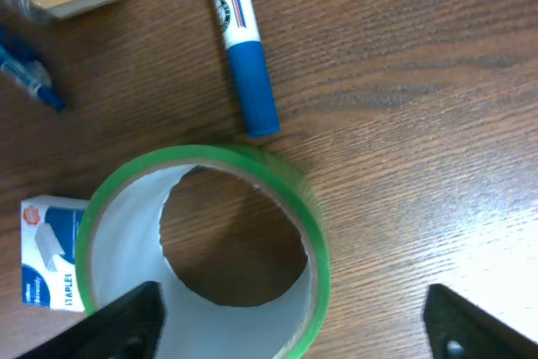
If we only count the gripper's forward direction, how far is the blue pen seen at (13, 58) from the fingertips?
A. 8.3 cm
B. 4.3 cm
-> A. 8.3 cm
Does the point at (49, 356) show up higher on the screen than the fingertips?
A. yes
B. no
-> B. no
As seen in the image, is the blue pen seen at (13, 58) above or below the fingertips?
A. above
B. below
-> A. above
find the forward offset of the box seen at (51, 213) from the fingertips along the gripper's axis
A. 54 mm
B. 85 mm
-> A. 54 mm
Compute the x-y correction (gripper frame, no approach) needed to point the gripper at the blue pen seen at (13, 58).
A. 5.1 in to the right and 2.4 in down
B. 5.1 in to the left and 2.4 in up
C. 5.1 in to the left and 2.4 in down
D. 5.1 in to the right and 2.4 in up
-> B. 5.1 in to the left and 2.4 in up
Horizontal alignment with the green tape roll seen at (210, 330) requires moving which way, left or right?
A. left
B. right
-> A. left
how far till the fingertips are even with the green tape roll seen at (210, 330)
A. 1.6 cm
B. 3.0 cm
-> B. 3.0 cm
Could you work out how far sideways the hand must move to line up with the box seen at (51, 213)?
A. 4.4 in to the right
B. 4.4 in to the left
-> B. 4.4 in to the left
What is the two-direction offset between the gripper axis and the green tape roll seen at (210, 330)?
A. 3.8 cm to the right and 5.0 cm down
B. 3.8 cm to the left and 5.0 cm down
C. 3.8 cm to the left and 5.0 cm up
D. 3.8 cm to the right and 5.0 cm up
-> B. 3.8 cm to the left and 5.0 cm down
